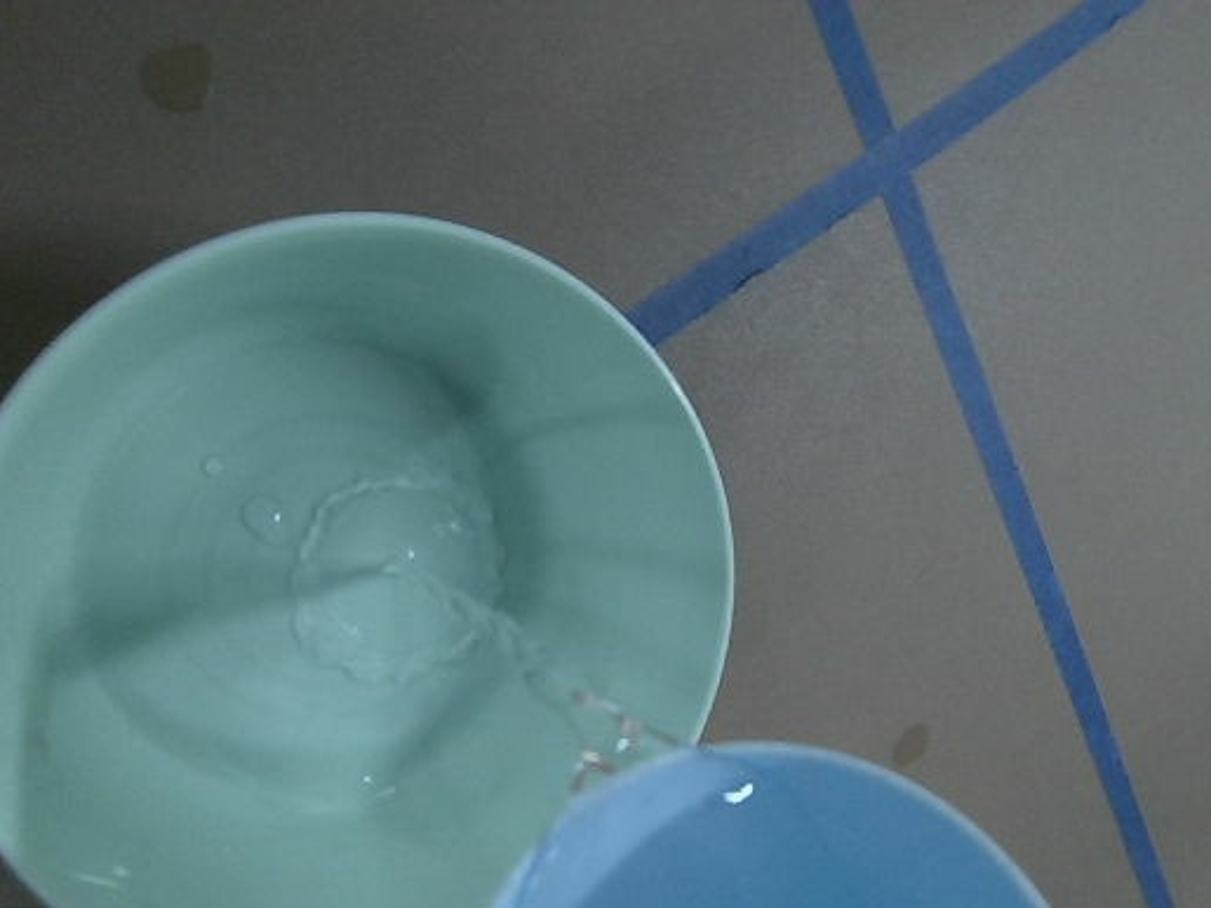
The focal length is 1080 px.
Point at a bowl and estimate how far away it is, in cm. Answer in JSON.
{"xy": [353, 483], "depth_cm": 19.5}
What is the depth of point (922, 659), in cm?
27.8
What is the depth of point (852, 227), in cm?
24.4
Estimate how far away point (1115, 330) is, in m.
0.291
